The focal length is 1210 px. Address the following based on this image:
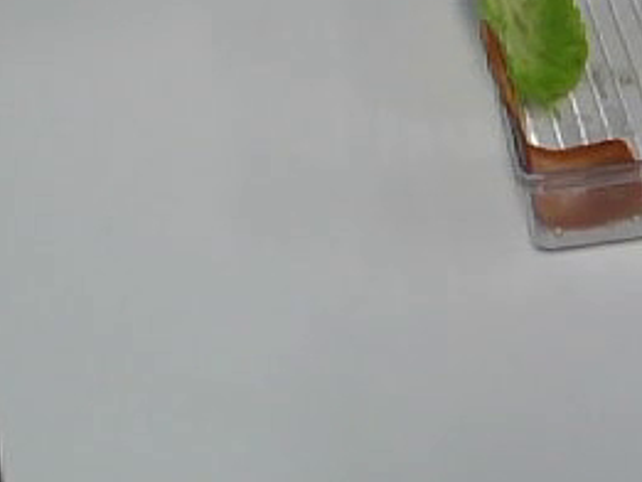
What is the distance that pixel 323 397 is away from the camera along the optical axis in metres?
0.46

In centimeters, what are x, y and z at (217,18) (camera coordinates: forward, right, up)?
(60.2, -5.1, 11.0)

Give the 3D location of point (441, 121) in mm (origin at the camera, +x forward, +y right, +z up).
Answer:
(540, 54, 53)

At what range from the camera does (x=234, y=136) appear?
1.800 feet

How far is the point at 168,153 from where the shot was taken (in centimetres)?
54.7

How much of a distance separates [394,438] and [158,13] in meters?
0.27

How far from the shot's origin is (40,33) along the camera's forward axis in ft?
2.00

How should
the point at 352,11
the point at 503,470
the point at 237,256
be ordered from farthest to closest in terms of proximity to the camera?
the point at 352,11 → the point at 237,256 → the point at 503,470

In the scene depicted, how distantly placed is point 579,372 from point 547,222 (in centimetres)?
6.3

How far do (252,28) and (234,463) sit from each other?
9.34 inches

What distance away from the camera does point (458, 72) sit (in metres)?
0.56

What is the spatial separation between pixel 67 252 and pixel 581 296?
21.1cm

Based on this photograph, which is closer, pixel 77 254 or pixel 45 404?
pixel 45 404

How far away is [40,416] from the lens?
46.7 cm

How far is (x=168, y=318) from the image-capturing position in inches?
19.24

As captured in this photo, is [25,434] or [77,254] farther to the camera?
[77,254]

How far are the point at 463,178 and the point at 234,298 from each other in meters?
0.11

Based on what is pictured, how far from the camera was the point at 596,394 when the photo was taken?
44.3 cm

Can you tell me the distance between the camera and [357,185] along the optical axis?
52.1 centimetres

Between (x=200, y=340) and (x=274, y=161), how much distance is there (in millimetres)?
96

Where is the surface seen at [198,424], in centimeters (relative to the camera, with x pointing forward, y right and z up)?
(45.7, -4.4, -6.6)

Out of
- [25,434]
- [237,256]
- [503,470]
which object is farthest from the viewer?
[237,256]
